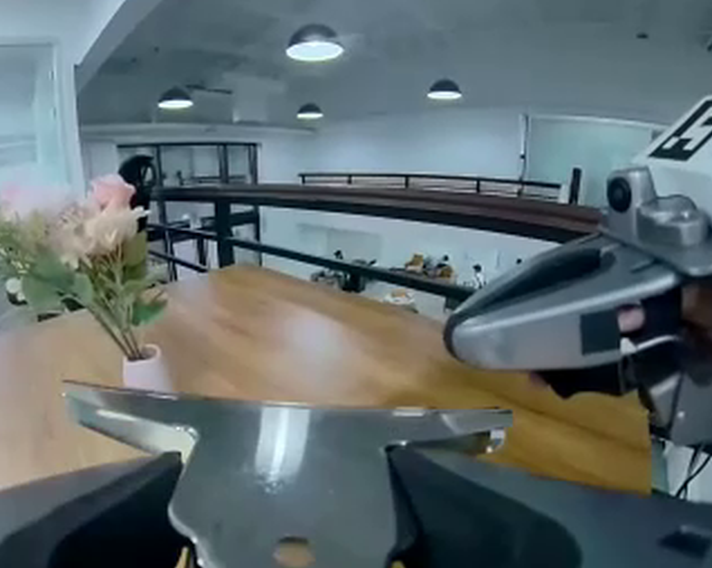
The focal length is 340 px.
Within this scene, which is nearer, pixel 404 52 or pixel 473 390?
pixel 473 390

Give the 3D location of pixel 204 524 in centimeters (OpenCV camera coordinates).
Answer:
(-3.8, 6.7, 7.4)

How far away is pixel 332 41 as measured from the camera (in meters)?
2.334

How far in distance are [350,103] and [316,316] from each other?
18.211 ft

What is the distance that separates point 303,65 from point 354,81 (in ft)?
2.868

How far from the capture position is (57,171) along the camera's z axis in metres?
2.092

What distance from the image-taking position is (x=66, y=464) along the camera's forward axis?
25.4 centimetres

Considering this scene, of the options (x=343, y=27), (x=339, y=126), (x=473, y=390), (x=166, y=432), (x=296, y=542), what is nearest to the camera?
(x=296, y=542)

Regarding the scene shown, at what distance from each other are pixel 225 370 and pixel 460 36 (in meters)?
5.426

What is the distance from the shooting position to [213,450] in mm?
96

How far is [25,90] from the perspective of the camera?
2169mm

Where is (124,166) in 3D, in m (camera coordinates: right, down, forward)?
(-0.968, -0.518, 1.175)

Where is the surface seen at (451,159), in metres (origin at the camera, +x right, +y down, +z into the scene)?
(1.541, -1.939, 5.225)

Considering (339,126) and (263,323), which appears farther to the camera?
(339,126)

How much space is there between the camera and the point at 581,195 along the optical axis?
4589 millimetres

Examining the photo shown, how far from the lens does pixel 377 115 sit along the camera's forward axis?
211.40 inches

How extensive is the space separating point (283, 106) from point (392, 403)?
229.83 inches

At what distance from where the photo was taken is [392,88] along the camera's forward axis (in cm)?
487.0

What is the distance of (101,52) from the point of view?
1.716 metres

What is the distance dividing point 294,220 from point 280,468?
21.246 ft

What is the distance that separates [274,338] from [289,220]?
6.063 meters

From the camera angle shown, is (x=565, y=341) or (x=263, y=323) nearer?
(x=565, y=341)

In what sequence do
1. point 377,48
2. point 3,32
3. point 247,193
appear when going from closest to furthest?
point 247,193, point 3,32, point 377,48
